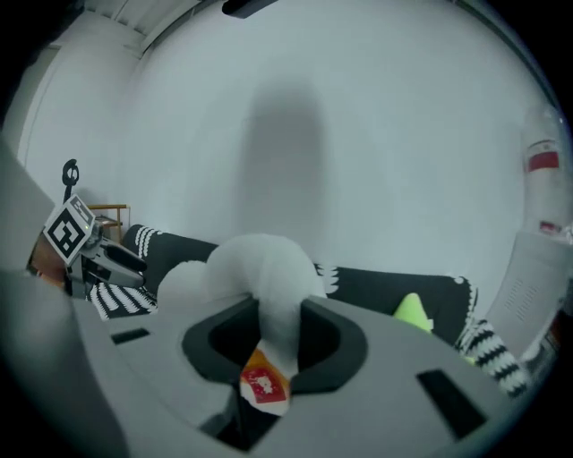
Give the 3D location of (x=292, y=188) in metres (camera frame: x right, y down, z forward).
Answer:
(0.030, -0.095, 0.319)

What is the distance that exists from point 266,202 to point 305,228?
0.118 m

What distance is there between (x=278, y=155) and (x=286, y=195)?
104mm

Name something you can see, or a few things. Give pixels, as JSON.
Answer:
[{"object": "small orange-and-red tag", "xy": [262, 383]}, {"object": "pillow", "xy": [260, 268]}]

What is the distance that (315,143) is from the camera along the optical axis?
0.286 metres

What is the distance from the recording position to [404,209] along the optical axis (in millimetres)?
250

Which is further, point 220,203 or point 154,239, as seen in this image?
point 154,239

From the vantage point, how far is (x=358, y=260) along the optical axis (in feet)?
0.976

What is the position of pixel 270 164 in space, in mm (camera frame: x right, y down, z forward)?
(-22, -160, 325)

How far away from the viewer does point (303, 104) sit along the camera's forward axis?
0.275 m

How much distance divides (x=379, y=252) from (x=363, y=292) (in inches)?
4.03

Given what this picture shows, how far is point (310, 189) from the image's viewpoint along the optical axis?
0.308 m

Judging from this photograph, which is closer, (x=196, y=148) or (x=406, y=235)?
(x=406, y=235)

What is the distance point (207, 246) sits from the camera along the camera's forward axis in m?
0.392

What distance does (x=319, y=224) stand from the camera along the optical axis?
31.4 cm

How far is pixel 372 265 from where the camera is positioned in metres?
0.289

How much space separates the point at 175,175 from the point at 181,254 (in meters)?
0.304

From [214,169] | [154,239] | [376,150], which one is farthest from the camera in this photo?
[154,239]
